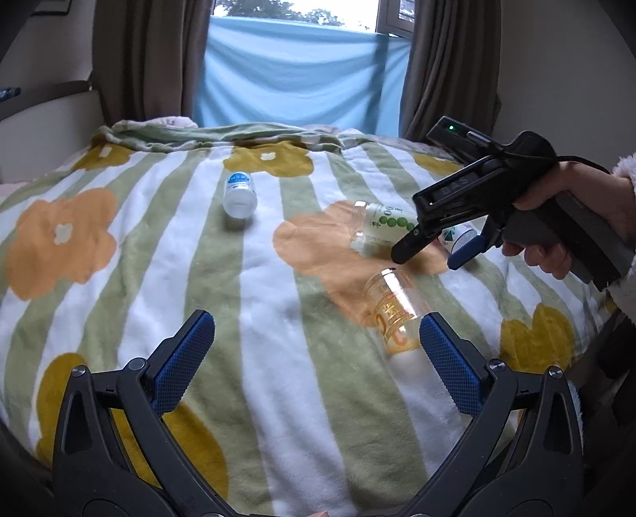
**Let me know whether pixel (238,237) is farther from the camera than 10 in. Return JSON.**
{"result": true}

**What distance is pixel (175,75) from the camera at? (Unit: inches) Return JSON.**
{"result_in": 27}

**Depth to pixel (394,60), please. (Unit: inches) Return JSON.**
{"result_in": 39}

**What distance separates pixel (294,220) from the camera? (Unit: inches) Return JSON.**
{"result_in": 17}

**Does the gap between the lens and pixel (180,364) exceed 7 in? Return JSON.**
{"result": false}

